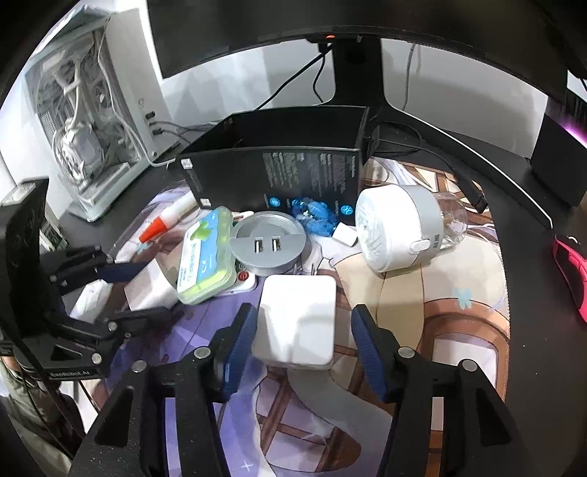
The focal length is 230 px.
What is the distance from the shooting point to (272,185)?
18.1 cm

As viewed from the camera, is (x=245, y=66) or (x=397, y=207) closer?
(x=397, y=207)

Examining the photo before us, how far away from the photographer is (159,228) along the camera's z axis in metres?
0.21

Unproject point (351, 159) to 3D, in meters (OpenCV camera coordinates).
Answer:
(0.032, -0.064, 0.142)

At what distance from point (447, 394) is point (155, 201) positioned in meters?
0.37

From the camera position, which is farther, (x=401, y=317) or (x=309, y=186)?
(x=309, y=186)

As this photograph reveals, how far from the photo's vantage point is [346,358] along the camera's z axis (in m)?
0.13

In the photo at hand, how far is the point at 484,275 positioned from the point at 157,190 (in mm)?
436

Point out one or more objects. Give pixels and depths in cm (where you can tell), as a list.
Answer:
- white square power adapter (296, 323): 12.1 cm
- monitor stand (352, 73): 29.7 cm
- printed desk mat (459, 330): 12.3 cm
- round silver USB hub (270, 244): 16.3 cm
- crumpled blue wrapper (312, 213): 18.1 cm
- white PC case (95, 121)

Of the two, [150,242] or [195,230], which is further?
[150,242]

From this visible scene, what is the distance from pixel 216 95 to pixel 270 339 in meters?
0.81

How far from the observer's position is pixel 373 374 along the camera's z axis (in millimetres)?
75

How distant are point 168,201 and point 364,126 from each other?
0.867 ft

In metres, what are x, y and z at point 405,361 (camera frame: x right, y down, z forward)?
(0.036, 0.039, 0.069)

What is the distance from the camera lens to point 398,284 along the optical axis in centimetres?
15.3

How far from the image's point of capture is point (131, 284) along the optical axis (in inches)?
5.88

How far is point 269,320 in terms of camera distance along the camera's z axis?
12.3cm

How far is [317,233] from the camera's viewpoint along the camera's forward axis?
18.4 centimetres
